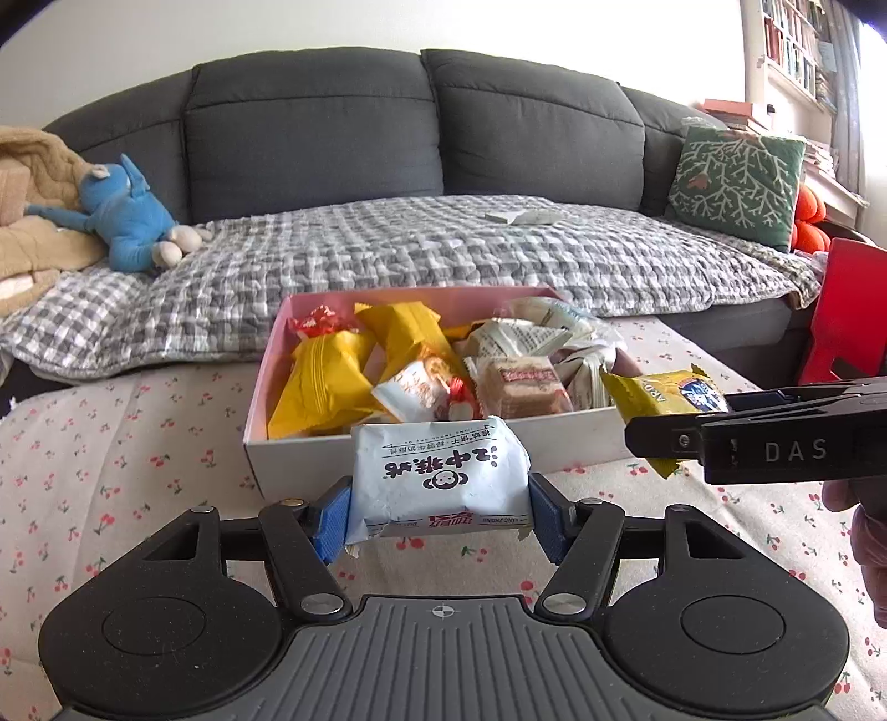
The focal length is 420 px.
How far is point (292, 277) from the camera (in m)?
0.395
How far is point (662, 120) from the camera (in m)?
0.971
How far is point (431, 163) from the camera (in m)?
0.844
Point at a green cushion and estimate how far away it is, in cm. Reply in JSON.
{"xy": [734, 183], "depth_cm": 78.8}
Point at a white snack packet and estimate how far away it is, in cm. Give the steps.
Pixel: (423, 479)
Edge pixels: (352, 485), (527, 473)
Span in the image = √((527 - 352)² + (485 - 473)²) = 175 px
True span ≈ 5.9 cm
Distance = focal length × true span / span in the image = 420 × 5.9 / 175 = 14.2 cm
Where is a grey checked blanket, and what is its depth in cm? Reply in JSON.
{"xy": [103, 321], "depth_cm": 37.3}
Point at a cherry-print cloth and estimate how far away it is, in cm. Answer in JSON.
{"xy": [100, 464], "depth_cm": 22.9}
